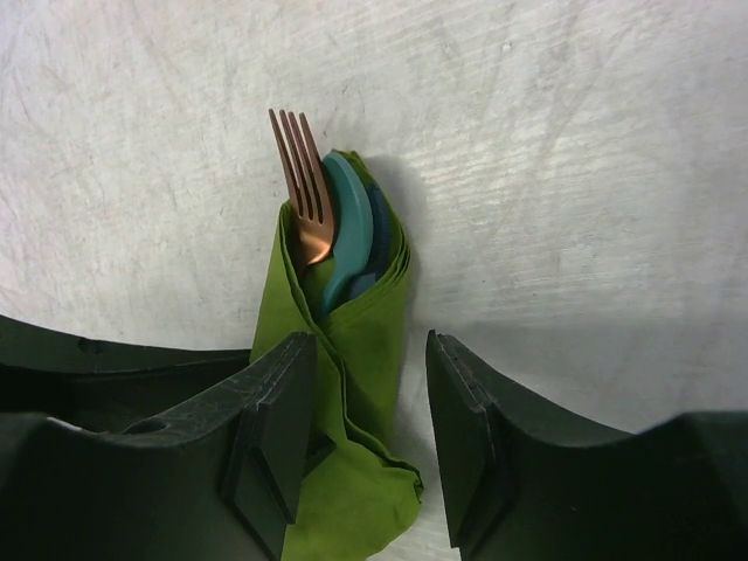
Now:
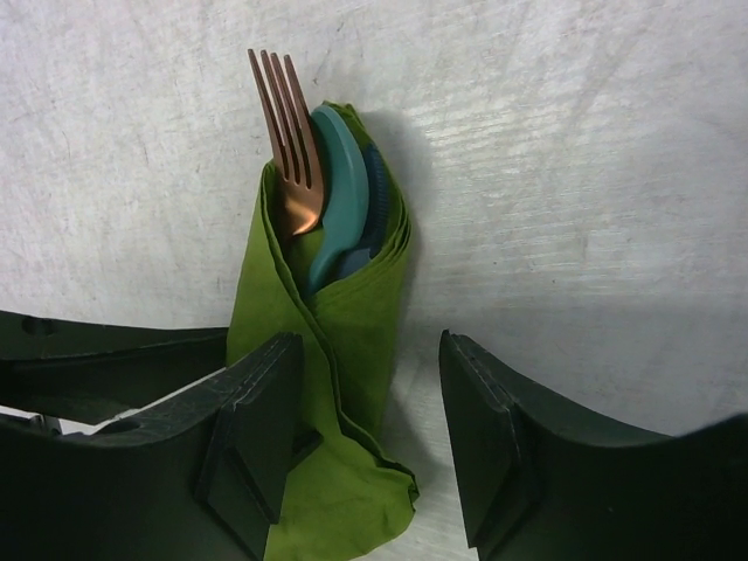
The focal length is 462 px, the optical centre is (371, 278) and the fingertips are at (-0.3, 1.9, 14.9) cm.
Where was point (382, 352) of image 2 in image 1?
[389, 366]
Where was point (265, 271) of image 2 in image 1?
[283, 296]
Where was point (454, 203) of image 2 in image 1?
[446, 231]
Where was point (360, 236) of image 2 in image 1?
[366, 263]
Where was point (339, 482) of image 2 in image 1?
[351, 486]
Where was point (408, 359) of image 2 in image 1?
[412, 372]
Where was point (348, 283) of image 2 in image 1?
[357, 303]
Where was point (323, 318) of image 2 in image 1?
[335, 336]
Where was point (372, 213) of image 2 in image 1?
[376, 242]
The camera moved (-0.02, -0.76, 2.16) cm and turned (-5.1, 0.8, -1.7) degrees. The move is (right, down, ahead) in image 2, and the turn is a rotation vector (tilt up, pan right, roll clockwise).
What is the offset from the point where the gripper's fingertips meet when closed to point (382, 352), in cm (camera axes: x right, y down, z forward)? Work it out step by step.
Same point in image 1: (389, 366)
Lens distortion: small
With the camera's turn undone = (389, 366) rotated by (5.1, -0.8, 1.7) degrees = (380, 324)
Shift in y = 324 - 352 = -28 px
Pixels from centre = 324 - 278 = 46 px
Depth = (focal length * move down - pixels from centre * move ahead) / shift = (462 * (-0.76) - 46 * 2.16) / (-28) = (-351.12 - 99.36) / (-28) = -450.48 / (-28) = 16.1 cm
Right of the camera = (x - centre x) * depth / focal length = (382 - 371) * 16.1 / 462 = 0.4 cm
Down from the camera = (y - centre y) * depth / focal length = (352 - 278) * 16.1 / 462 = 2.6 cm
Offset = (right, down, depth) - fingertips = (0.4, 2.6, 16.1) - (-0.3, 1.9, 14.9) = (0.7, 0.7, 1.2) cm
If I closed now, would that point be between the fingertips? maybe
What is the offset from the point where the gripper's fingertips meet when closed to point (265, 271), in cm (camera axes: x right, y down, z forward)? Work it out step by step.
Same point in image 1: (283, 296)
Lens distortion: small
With the camera's turn undone = (283, 296) rotated by (5.1, -0.8, 1.7) degrees = (276, 252)
Shift in y = 252 - 271 = -19 px
Pixels from centre = 252 - 278 = -26 px
Depth = (focal length * move down - pixels from centre * move ahead) / shift = (462 * (-0.76) - (-26) * 2.16) / (-19) = (-351.12 - (-56.16)) / (-19) = -294.96 / (-19) = 15.5 cm
Right of the camera = (x - centre x) * depth / focal length = (265 - 371) * 15.5 / 462 = -3.6 cm
Down from the camera = (y - centre y) * depth / focal length = (271 - 278) * 15.5 / 462 = -0.2 cm
Offset = (right, down, depth) - fingertips = (-3.6, -0.2, 15.5) - (-0.3, 1.9, 14.9) = (-3.3, -2.1, 0.6) cm
If I closed now, would that point be between the fingertips? no
